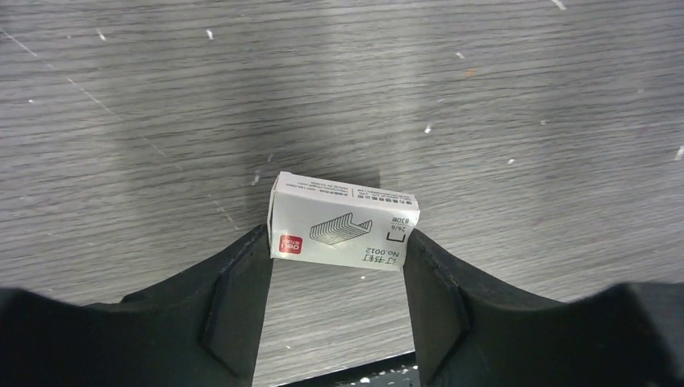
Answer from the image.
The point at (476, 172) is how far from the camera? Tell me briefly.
Maybe 16.8cm.
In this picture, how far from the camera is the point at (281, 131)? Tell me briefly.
Close to 14.0cm.
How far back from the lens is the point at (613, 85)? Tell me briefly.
About 16.9cm from the camera.
